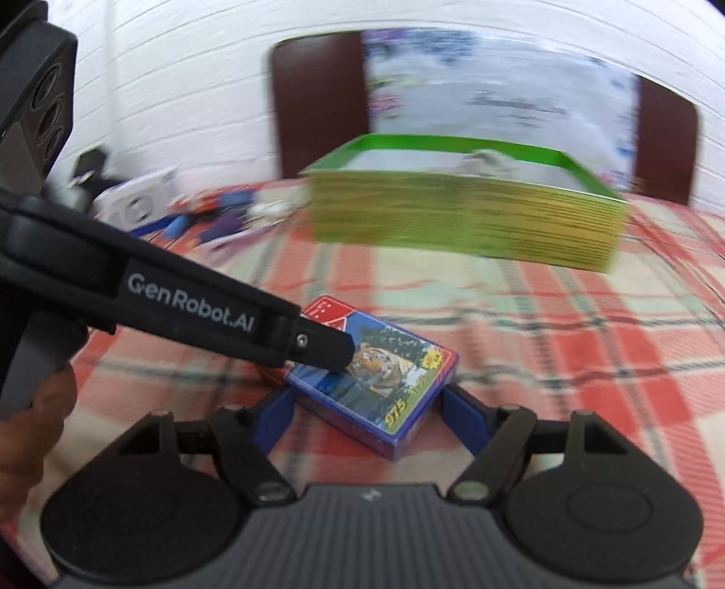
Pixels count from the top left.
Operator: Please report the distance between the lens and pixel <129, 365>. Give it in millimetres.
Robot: 186mm
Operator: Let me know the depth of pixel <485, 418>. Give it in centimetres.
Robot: 10.0cm
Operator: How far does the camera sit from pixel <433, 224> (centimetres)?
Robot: 26.1cm
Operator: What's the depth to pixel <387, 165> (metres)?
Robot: 0.366m
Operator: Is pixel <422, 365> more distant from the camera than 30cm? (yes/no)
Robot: no
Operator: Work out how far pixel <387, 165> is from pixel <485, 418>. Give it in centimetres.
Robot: 33.7cm
